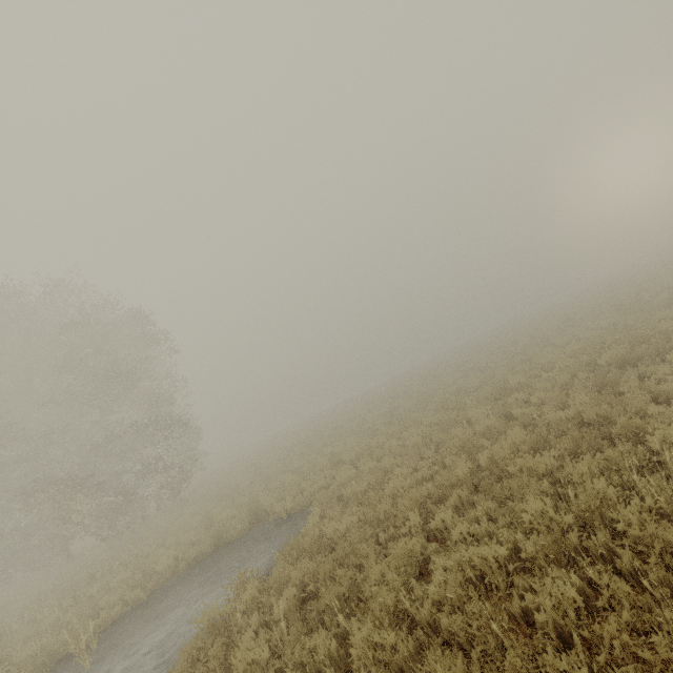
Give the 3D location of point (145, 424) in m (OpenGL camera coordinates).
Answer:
(-10.99, -5.06, -19.38)

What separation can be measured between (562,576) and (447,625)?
139 cm

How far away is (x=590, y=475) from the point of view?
5043 millimetres

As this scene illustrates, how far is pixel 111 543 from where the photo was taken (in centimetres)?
1980

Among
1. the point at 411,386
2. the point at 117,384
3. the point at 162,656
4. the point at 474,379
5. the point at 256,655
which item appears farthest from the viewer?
the point at 411,386

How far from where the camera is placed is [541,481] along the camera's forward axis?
5.75 meters

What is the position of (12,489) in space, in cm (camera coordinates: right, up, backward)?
(-1636, -772, -1697)

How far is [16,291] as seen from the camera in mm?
20250

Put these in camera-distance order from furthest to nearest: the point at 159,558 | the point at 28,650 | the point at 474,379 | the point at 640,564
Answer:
the point at 474,379 > the point at 159,558 > the point at 28,650 > the point at 640,564

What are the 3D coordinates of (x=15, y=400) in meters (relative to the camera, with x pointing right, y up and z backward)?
(-18.66, -3.70, -19.55)

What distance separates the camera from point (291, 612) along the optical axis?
545cm

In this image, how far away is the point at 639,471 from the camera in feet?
16.2

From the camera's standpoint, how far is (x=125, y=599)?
10.4 meters

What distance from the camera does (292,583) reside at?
608 centimetres

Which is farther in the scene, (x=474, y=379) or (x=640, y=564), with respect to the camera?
(x=474, y=379)

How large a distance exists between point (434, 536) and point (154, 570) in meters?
10.8

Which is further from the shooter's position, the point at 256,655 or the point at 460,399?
the point at 460,399

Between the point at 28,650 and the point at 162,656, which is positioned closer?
the point at 162,656

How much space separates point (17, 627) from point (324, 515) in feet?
38.1

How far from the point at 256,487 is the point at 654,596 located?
14344 mm

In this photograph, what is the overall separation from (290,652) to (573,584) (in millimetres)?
3583

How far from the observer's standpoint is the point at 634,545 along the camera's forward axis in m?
3.70
